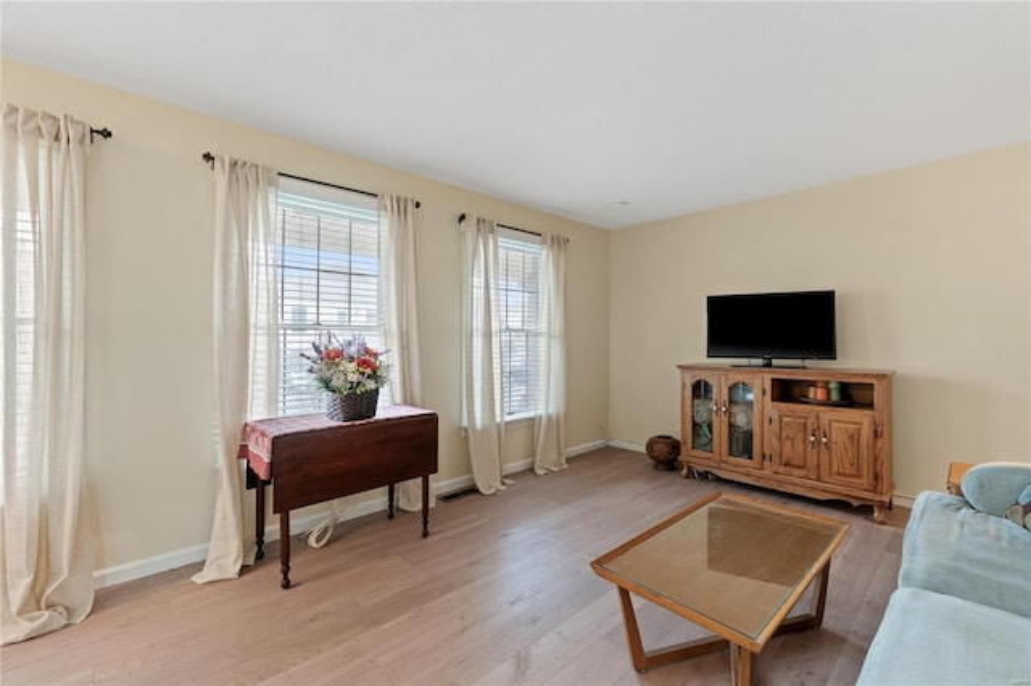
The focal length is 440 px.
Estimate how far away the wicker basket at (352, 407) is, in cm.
248.2
